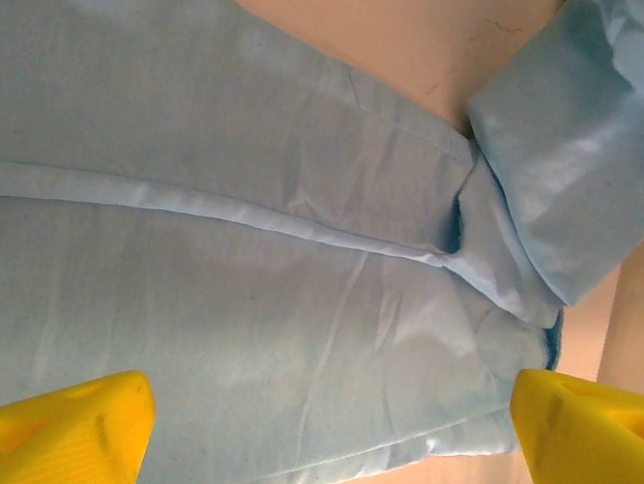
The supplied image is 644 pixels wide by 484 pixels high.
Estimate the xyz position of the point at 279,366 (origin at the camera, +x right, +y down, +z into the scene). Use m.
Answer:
(-0.025, 0.073, 0.239)

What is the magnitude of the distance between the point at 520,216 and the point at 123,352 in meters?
0.28

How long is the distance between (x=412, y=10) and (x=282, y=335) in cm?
22.5

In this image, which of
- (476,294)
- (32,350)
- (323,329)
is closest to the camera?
(32,350)

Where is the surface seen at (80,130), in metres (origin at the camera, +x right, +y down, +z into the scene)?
(-0.097, -0.045, 0.162)

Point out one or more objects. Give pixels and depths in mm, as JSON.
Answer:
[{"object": "cloth", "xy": [252, 251], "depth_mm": 217}]

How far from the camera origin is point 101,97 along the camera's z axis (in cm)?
16.5

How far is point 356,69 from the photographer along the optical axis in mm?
242

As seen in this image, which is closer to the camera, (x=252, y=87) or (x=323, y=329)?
(x=252, y=87)

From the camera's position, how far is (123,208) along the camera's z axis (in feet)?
0.57

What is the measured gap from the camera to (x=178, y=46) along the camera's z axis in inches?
7.07

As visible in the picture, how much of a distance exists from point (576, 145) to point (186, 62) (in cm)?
25.4

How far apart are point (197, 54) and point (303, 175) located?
0.263ft

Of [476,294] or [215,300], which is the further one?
[476,294]

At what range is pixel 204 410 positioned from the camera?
21.4cm

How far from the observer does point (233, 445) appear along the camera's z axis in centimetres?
22.5

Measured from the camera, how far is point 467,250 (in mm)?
289

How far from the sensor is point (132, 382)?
0.09m
